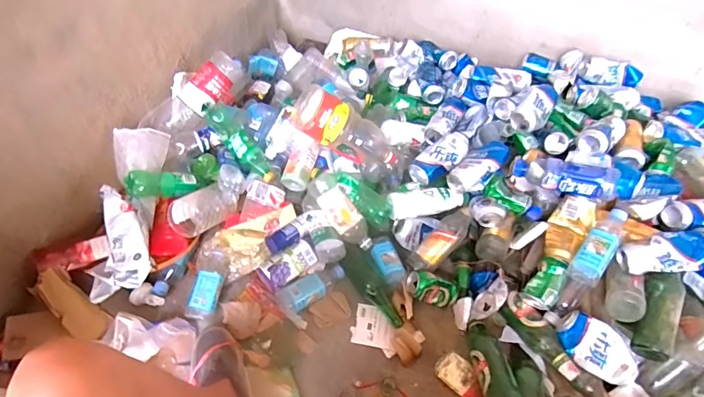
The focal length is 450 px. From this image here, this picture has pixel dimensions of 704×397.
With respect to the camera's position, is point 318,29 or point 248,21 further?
point 318,29

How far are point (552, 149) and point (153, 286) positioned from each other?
3.280ft

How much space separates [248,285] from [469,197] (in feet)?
1.863

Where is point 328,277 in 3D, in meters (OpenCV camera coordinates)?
(-0.055, 0.184, 1.044)

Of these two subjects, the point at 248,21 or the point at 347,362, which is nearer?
the point at 347,362

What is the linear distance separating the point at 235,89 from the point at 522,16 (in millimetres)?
884

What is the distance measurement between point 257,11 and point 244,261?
87.9 cm

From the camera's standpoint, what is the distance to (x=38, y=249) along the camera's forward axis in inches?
38.11

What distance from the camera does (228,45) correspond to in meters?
1.386

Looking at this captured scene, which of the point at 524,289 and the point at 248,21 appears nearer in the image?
the point at 524,289

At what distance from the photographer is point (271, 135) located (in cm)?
114.5

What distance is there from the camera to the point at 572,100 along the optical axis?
1.271 m

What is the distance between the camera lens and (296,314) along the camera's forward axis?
1.022 metres

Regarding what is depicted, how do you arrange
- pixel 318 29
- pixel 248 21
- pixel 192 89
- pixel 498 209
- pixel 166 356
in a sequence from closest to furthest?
pixel 166 356, pixel 498 209, pixel 192 89, pixel 248 21, pixel 318 29

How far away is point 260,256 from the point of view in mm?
1076

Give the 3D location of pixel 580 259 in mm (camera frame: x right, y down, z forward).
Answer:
(476, 128, 963)

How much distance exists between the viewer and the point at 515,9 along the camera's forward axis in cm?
132.0

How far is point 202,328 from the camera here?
101.2 cm

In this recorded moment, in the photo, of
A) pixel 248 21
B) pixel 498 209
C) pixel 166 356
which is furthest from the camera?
pixel 248 21

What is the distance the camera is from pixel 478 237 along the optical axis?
1077mm

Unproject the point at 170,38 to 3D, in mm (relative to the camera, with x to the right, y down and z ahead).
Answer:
(-474, -418, 1160)

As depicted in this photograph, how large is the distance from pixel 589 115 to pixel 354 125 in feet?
2.053

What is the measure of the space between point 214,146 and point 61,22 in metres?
0.420
